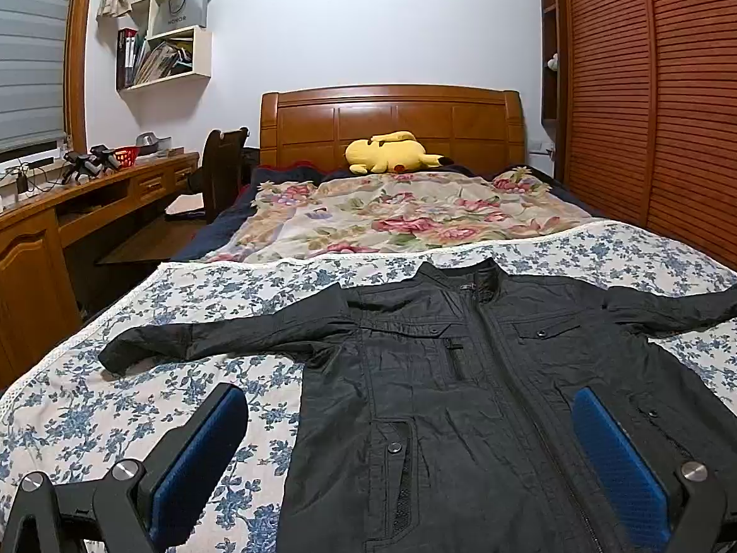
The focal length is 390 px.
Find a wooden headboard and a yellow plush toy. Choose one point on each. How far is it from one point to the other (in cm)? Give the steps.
Wooden headboard: at (476, 127), depth ≈ 193.9 cm
Yellow plush toy: at (385, 153), depth ≈ 177.9 cm
Offset in the image plane ≈ 51.3 cm
Depth offset = 193.9 - 177.9 = 16.0 cm
Distance = √(offset in the image plane² + depth offset²) = √(51.3² + 16.0²) = 53.7 cm
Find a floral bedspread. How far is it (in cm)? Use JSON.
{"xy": [416, 209], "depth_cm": 139.4}
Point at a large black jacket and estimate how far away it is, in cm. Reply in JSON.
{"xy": [448, 520], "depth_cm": 26.9}
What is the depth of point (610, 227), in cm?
95.8
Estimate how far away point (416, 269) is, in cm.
84.6
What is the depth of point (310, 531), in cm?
25.3
